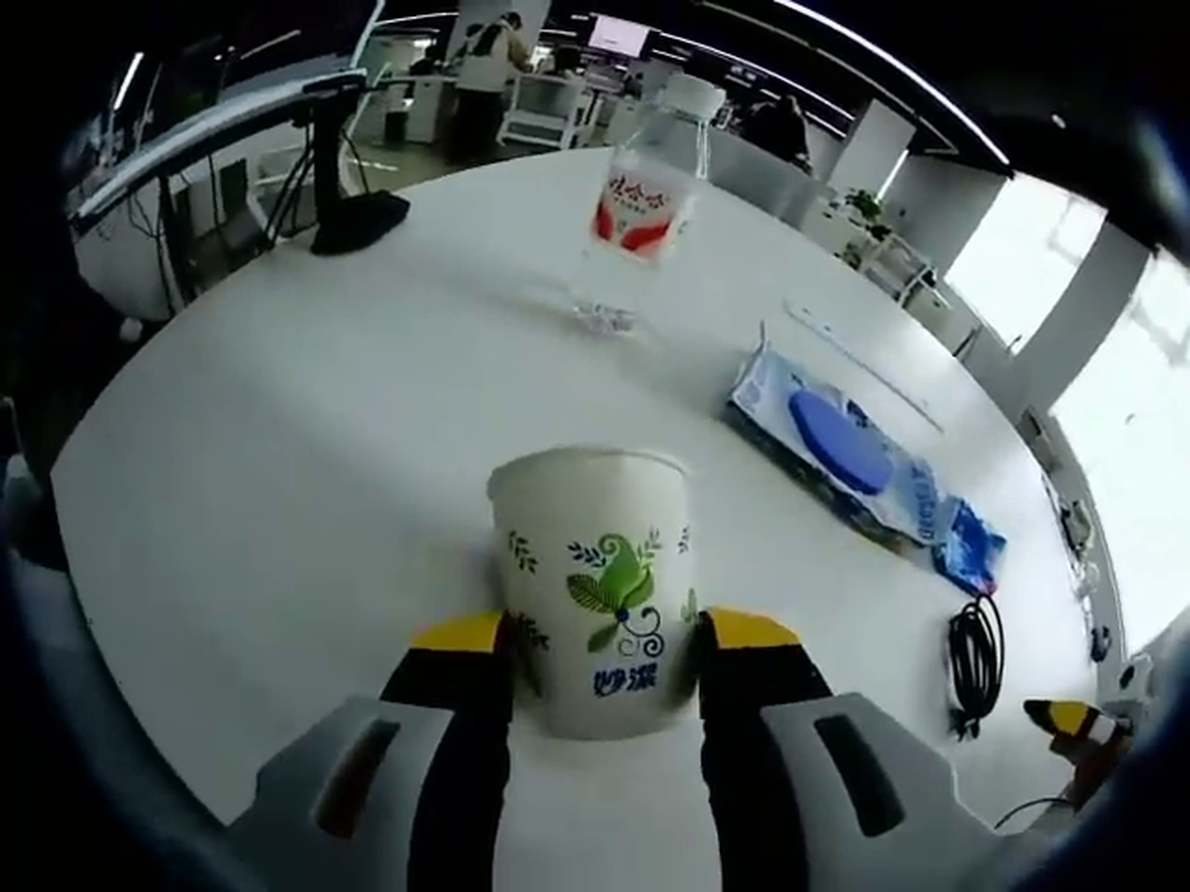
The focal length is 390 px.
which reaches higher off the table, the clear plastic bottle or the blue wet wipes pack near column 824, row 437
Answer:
The clear plastic bottle
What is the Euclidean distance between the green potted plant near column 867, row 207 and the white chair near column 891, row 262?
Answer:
636mm
